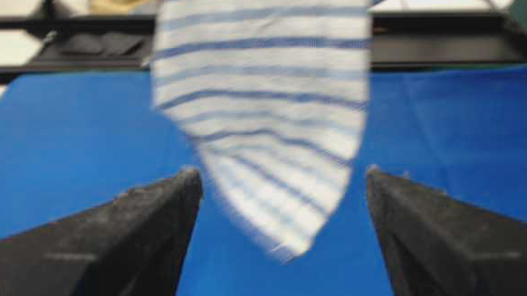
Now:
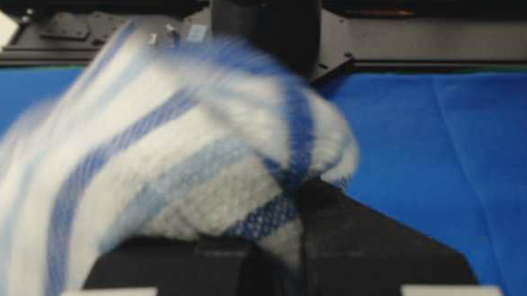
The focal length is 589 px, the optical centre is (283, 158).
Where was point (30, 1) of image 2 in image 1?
[54, 24]
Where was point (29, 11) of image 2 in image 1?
[51, 33]
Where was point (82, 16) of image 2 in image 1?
[97, 37]
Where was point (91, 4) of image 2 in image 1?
[106, 27]
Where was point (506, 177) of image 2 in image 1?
[466, 146]
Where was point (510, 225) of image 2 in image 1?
[468, 180]
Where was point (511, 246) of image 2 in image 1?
[468, 194]
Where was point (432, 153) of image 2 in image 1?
[402, 130]
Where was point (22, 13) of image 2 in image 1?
[45, 35]
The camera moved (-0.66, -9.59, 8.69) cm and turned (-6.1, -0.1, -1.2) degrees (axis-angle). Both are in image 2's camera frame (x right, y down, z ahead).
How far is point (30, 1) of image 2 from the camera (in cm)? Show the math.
Match in image 1: (54, 24)
Lens distortion: small
Corrected for the turn = (54, 24) rotated by (6.1, 0.1, 1.2) degrees = (52, -49)
Parallax in y = -49 − 1 = -50 px
Pixels from centre = -49 − 158 = -207 px
Depth = (focal length × move down − pixels from centre × move ahead) ÷ parallax = (589 × (-9.59) − (-207) × 8.69) ÷ (-50) = (-5648.51 − (-1798.83)) ÷ (-50) = -3849.68 ÷ (-50) = 77.0 cm
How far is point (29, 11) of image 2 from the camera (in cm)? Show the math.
Match in image 1: (51, 33)
Lens distortion: small
Corrected for the turn = (51, 33) rotated by (6.1, 0.1, 1.2) degrees = (49, -39)
Parallax in y = -39 − 11 = -50 px
Pixels from centre = -39 − 158 = -197 px
Depth = (focal length × move down − pixels from centre × move ahead) ÷ parallax = (589 × (-9.59) − (-197) × 8.69) ÷ (-50) = (-5648.51 − (-1711.93)) ÷ (-50) = -3936.58 ÷ (-50) = 78.7 cm
